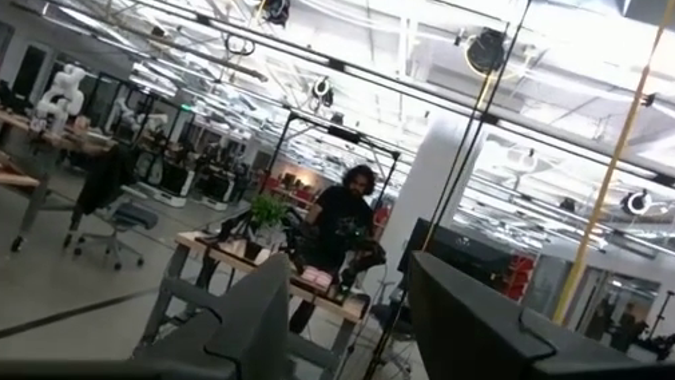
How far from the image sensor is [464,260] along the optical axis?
2.721 metres

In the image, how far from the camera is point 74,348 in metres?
2.369

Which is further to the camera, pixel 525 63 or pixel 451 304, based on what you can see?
pixel 525 63

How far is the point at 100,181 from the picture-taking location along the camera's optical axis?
3748mm

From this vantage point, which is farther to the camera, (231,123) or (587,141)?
(231,123)

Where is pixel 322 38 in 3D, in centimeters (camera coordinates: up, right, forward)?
(165.8, -17.1, 474.7)

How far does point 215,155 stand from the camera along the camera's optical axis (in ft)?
17.862

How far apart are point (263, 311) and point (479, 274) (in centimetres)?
280.7

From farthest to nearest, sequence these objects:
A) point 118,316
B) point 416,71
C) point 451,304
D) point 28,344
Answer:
point 416,71 → point 118,316 → point 28,344 → point 451,304

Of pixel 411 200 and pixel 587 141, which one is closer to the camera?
pixel 587 141

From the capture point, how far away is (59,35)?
505.9 cm

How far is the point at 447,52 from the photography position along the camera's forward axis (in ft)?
13.831

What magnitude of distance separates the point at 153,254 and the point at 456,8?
3780mm

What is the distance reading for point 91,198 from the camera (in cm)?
372.9

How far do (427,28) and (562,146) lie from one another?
165.3 centimetres

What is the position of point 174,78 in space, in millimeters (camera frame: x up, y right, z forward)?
(1431, -2098, 5411)

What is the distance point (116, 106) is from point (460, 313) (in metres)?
5.907

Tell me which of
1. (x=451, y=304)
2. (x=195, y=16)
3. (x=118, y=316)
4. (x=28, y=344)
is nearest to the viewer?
(x=451, y=304)

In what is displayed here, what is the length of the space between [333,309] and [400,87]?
1.867 m

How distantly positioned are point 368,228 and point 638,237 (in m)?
3.962

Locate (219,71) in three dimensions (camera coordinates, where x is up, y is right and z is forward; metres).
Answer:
(1.512, -1.512, 5.445)

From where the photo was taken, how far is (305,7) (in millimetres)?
4298

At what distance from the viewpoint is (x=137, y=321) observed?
2.992 meters
